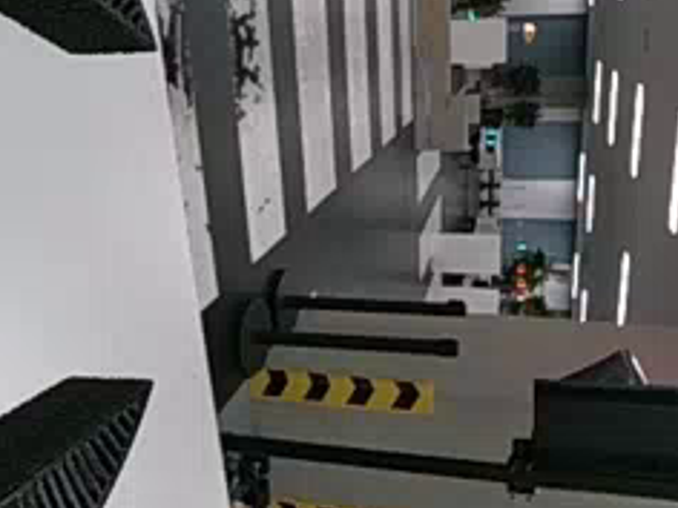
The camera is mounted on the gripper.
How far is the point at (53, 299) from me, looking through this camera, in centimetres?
51.8 centimetres
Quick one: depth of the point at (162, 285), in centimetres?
66.5 centimetres
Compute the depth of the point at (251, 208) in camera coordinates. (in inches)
105.7 inches
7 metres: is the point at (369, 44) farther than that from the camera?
no
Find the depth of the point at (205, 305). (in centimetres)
234.6 centimetres
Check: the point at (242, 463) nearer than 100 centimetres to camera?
no
